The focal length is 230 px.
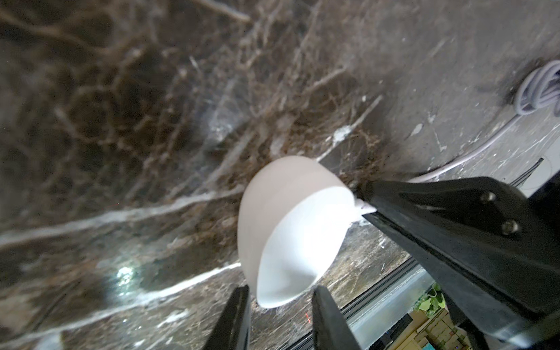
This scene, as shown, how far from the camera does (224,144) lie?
7.1cm

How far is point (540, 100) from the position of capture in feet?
0.61

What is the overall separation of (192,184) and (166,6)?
44 millimetres

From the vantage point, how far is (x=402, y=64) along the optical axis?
0.10m

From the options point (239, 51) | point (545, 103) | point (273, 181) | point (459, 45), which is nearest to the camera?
point (239, 51)

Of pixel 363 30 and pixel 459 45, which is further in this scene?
pixel 459 45

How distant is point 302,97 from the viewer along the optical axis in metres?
0.08

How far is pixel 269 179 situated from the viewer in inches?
3.19

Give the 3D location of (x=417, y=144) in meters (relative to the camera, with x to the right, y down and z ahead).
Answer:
(0.086, -0.018, 0.143)

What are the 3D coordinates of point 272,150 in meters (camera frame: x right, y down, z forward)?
(-0.003, -0.008, 0.083)

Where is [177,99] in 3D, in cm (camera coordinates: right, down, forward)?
(-2.6, -1.8, 5.7)

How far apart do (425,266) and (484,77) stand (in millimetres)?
119

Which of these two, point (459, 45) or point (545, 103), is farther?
point (545, 103)

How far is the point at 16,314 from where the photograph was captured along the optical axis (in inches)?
2.57

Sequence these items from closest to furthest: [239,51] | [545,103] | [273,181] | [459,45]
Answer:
[239,51] < [273,181] < [459,45] < [545,103]

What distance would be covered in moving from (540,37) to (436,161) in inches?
4.00

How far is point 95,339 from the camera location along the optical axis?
0.09m

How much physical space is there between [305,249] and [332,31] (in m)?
0.07

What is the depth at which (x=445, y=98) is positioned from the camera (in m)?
0.13

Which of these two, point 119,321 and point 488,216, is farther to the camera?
point 488,216

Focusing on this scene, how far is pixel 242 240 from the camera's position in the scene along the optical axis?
8.5 cm

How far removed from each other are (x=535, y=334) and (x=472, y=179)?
69mm

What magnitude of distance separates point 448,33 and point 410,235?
0.09 m
